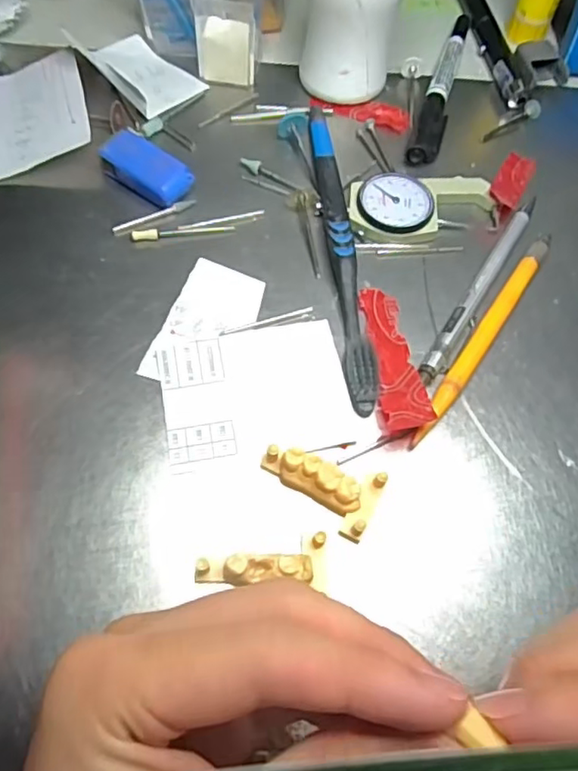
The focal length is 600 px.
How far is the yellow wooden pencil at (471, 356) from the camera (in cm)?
26.8
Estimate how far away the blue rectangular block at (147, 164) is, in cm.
29.8
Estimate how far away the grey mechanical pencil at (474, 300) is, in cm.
28.1
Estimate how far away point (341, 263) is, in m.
0.28
